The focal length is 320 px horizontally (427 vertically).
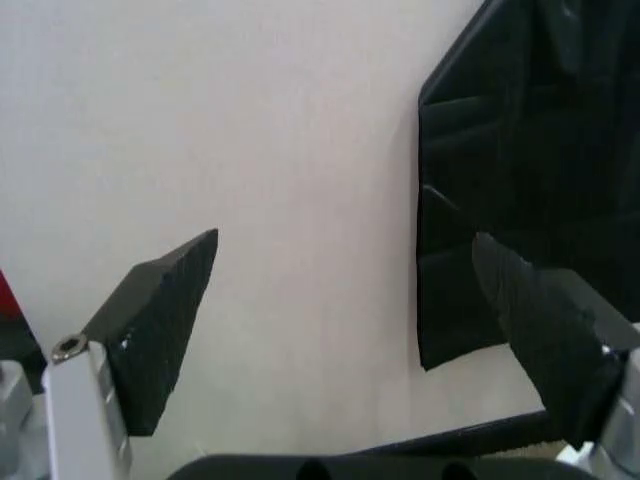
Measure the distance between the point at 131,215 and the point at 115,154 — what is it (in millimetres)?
48

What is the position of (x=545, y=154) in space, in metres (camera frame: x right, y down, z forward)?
(0.237, -0.069, 0.334)

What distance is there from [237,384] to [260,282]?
11.9 cm

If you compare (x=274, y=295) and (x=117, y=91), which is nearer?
(x=117, y=91)

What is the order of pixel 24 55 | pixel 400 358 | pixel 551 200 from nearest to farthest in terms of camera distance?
pixel 24 55 → pixel 551 200 → pixel 400 358

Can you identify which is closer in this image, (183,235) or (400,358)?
(183,235)

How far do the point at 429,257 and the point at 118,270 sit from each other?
33.9cm

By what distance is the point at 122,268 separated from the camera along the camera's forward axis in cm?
34.8

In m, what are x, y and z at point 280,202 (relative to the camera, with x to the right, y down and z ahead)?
(-0.040, -0.032, 0.345)

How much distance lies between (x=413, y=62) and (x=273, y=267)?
0.22 meters

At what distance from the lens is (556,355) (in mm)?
81

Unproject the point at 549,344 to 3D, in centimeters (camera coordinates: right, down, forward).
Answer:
(6.0, 2.0, 8.3)

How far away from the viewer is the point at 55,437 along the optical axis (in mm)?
59

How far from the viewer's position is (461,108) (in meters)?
0.31

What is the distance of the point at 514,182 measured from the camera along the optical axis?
34.0 cm

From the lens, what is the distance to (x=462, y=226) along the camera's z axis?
1.142 feet

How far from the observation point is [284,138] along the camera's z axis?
0.32 meters

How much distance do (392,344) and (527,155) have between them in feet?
0.75

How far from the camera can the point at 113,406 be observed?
0.07m

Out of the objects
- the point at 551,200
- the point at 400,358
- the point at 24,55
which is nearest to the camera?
the point at 24,55

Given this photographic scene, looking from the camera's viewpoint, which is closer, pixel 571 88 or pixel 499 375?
pixel 571 88

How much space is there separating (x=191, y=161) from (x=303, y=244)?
0.13 meters

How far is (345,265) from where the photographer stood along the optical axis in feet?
1.25
